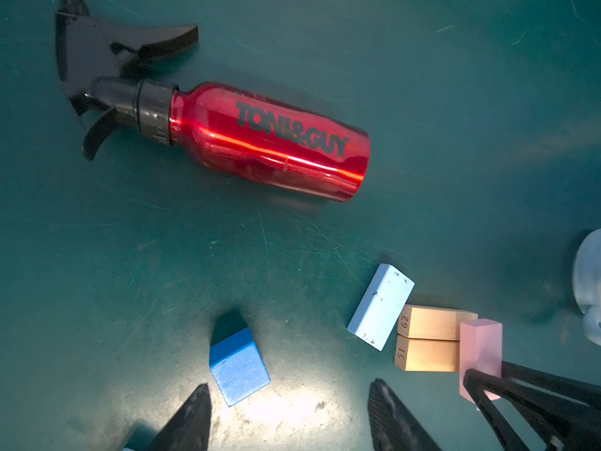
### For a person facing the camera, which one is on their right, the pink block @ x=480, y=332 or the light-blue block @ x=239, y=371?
the light-blue block

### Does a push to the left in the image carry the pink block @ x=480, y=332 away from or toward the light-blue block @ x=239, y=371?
toward

